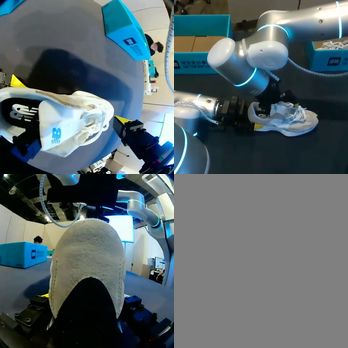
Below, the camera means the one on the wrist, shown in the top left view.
range delta pixel [116, 144] minus pixel [40, 108] (centimetres): 28.3
pixel [109, 72] distance to camera (centimetres): 27.9
more distant: pixel [40, 75] or pixel [127, 118]: pixel [127, 118]
nearest to cam (pixel [93, 49]|pixel [118, 148]): pixel [93, 49]
distance pixel [118, 148] to pixel [116, 144] (centimetres): 210.4
